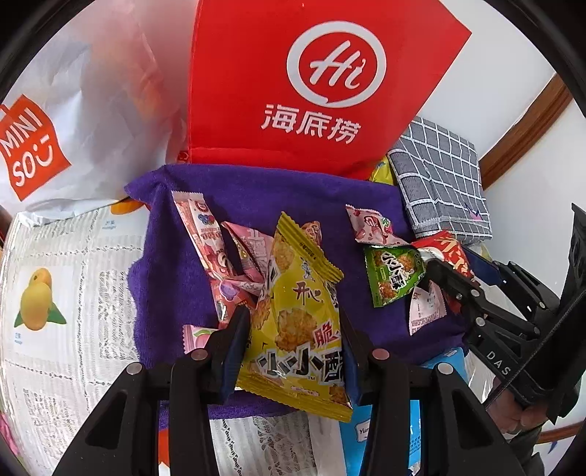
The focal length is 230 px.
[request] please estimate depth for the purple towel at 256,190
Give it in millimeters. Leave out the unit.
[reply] 218
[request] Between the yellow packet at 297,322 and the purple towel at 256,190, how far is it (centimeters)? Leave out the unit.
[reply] 16.5
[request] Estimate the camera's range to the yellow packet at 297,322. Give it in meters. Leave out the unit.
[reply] 0.086
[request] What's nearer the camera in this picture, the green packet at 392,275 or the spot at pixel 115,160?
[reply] spot at pixel 115,160
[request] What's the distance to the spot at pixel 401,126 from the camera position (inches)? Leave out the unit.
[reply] 7.6
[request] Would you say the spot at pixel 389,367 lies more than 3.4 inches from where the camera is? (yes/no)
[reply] No.
